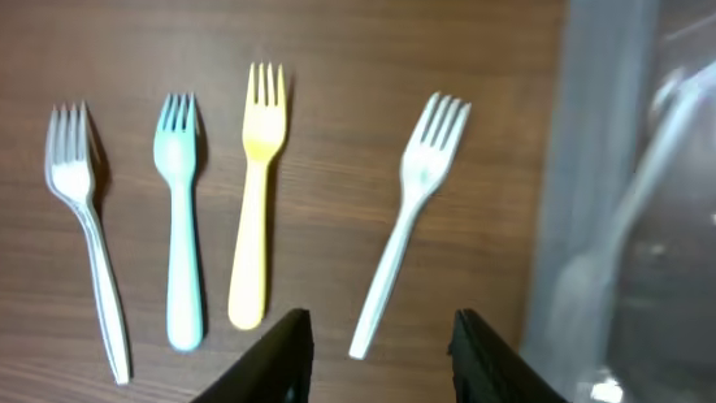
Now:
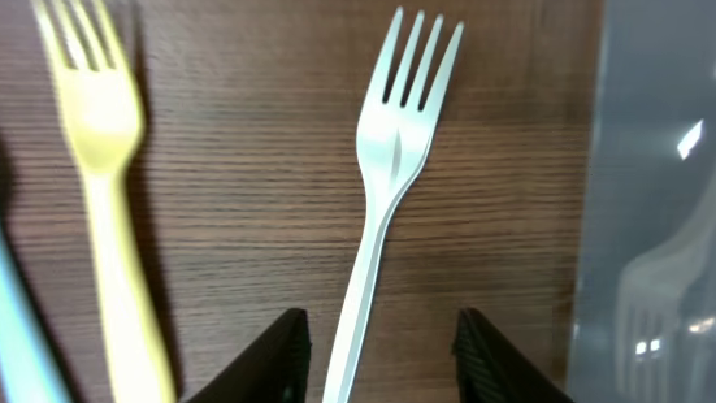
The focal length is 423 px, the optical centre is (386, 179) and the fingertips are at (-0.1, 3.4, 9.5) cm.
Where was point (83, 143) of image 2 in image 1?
[251, 146]
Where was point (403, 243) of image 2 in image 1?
[423, 232]
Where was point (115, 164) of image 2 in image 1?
[266, 158]
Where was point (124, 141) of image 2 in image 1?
[273, 147]
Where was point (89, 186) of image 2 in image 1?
[248, 170]
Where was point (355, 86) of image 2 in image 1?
[406, 131]
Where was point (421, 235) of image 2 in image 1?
[435, 228]
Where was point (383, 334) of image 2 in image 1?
[403, 295]
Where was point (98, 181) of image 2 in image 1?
[256, 166]
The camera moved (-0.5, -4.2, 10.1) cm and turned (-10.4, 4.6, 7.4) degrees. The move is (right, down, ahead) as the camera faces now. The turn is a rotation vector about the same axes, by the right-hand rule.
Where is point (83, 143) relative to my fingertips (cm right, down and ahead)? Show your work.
Match in image 1: (251, 146)
Lens distortion: small
With the camera's turn undone = (251, 146) rotated by (10.4, -4.6, -7.4) degrees = (200, 86)
Disparity in x = 200 - 83 = 117 px
Pixels from centre = 200 - 386 = -186 px
Depth = (focal length × move right - pixels from centre × move ahead) / disparity = (423 × (-0.5) - (-186) × 10.1) / 117 = (-211.5 - (-1878.6)) / 117 = 1667.1 / 117 = 14.2 cm
Right of the camera ≈ -10.3 cm
Down from the camera ≈ -1.2 cm
Offset = (right, down, depth) - fingertips = (-10.3, -1.2, 14.2) - (-0.1, 3.4, 9.5) = (-10.2, -4.6, 4.7) cm
If I closed now, would that point be between the fingertips? no
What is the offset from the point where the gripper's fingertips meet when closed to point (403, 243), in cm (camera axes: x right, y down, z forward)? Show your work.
Match in image 1: (423, 232)
Lens distortion: small
With the camera's turn undone = (423, 232) rotated by (10.4, -4.6, -7.4) degrees = (390, 152)
Disparity in y = 152 - 243 = -91 px
Pixels from centre = 152 - 179 = -27 px
Depth = (focal length × move down - pixels from centre × move ahead) / disparity = (423 × (-4.2) - (-27) × 10.1) / (-91) = (-1776.6 - (-272.7)) / (-91) = -1503.9 / (-91) = 16.5 cm
Right of the camera = (x - centre x) × depth / focal length = (403 - 386) × 16.5 / 423 = 0.7 cm
Down from the camera = (y - centre y) × depth / focal length = (243 - 179) × 16.5 / 423 = 2.5 cm
Offset = (right, down, depth) - fingertips = (0.7, 2.5, 16.5) - (-0.1, 3.4, 9.5) = (0.8, -0.9, 7.0) cm
If I closed now, would that point be between the fingertips? no
